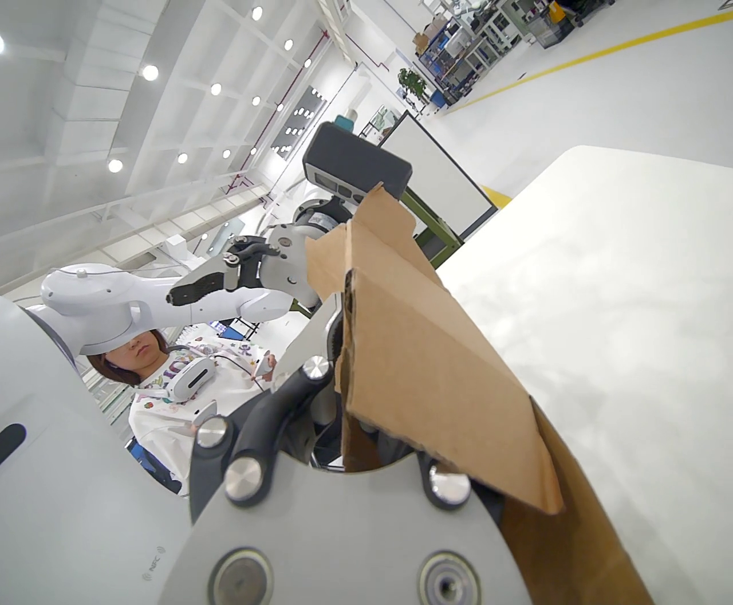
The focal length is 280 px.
Tell me the distance from the viewpoint to the carton wall located at (413, 356).
Options: 0.07 m | 0.04 m | 0.12 m
0.07 m

Give the 3D distance separating the carton wall located at (413, 356) and point (646, 88).
Options: 3.87 m | 1.89 m
1.89 m

State how much farther from the camera point (292, 40) is than point (432, 350).
Options: 2.51 m | 5.09 m
5.09 m

How far away from the viewer does point (224, 97) sit?
Options: 22.60 m | 10.52 m | 4.90 m
4.90 m

how about point (646, 88), is it farther than 2 m from the camera
Options: No | Yes
No

Is point (172, 39) nearer to the point the photo was taken from than point (371, 216)?
Options: Yes | No
No

